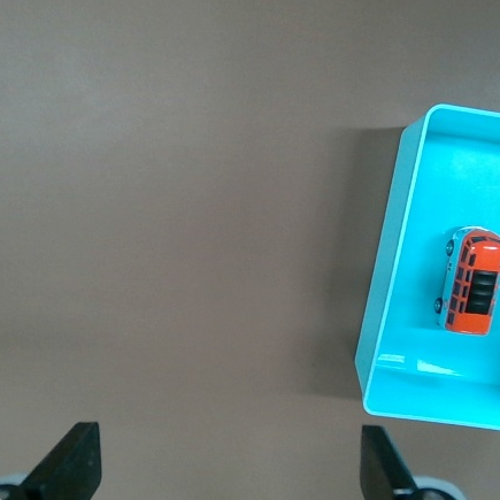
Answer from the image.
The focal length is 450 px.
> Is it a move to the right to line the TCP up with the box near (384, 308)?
Yes.
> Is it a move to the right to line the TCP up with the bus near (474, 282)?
Yes.
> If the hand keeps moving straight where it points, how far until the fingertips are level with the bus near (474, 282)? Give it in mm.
334
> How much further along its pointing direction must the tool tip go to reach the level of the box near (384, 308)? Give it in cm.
28.8
